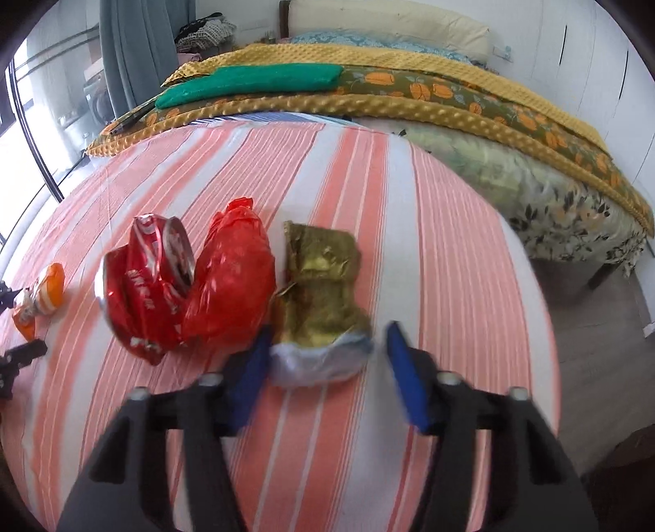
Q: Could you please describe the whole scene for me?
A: Several crumpled items lie in a row on a round surface covered with a striped cloth, with the open gripper reaching in from the bottom of the view. Behind it is a bed with patterned bedding, and a curtain hangs beside a bright glazed area on the left.
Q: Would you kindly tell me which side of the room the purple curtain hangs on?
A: The curtain is actually blue-grey rather than purple, and it hangs on the left side of the view.
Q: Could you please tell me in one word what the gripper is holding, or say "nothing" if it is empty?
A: Nothing
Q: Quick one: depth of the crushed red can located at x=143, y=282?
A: 9.1 centimetres
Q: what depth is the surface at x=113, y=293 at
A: 8.1 centimetres
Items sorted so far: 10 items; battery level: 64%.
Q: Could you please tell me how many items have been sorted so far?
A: So far, 10 items have been sorted.
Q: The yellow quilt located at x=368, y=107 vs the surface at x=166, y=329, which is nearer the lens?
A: the surface at x=166, y=329
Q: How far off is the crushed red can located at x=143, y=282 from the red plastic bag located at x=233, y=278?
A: 4.4 centimetres
